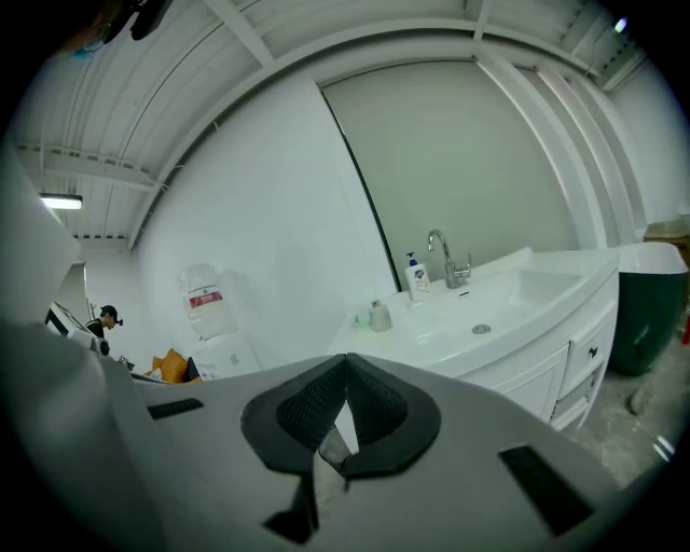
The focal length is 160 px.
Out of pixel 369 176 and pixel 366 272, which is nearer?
pixel 366 272

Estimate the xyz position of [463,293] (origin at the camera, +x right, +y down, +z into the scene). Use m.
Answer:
(0.466, 0.076, 0.569)

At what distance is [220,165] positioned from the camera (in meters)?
0.961

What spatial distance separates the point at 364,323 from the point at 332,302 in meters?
0.251

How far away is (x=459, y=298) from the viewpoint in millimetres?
566

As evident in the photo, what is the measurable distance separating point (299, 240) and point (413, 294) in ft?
2.023

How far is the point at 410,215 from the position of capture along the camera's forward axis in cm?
83.2

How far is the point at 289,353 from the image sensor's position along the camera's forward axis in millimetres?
897

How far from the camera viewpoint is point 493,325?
0.463 m

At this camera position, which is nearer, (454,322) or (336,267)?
(454,322)

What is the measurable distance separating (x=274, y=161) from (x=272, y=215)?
36.0cm

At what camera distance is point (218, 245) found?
3.231 ft

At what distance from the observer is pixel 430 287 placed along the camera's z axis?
0.645 meters

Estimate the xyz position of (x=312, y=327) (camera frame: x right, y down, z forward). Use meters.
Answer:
(-0.186, 0.284, 0.846)

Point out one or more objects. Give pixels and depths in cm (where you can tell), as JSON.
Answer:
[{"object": "white pump bottle", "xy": [417, 277], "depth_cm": 62.8}, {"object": "white sink counter", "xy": [506, 312]}]

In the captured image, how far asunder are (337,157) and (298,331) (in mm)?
971

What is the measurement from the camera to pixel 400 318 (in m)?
0.591
